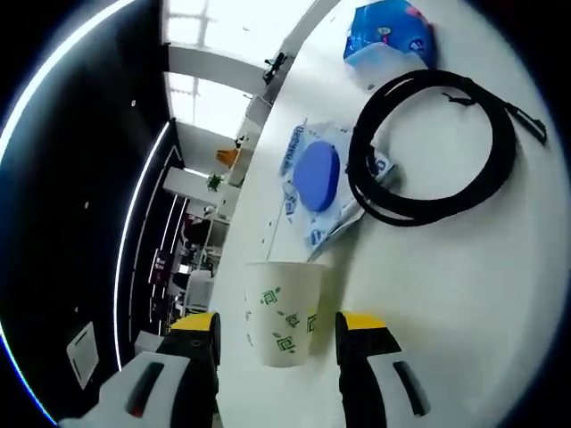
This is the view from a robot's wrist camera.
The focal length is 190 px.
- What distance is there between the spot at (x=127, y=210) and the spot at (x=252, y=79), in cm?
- 358 centimeters
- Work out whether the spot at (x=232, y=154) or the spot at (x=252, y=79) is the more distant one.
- the spot at (x=232, y=154)
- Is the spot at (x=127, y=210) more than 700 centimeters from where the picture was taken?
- no
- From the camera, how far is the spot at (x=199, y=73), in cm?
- 211 centimeters
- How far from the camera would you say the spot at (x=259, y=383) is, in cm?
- 20 centimeters
